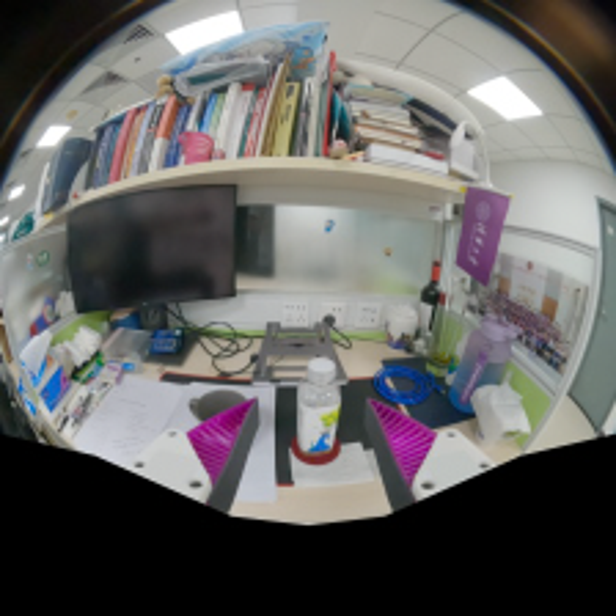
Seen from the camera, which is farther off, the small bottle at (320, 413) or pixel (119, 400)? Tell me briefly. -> Pixel (119, 400) is further away.
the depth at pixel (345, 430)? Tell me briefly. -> I'd estimate 42 centimetres.
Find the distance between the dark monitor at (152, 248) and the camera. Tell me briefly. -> Close to 53 centimetres.
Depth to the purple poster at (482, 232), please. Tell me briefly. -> About 39 centimetres from the camera.
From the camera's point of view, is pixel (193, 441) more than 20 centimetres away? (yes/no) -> no
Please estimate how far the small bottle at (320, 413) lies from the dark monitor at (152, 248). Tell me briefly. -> About 58 centimetres, straight-line.
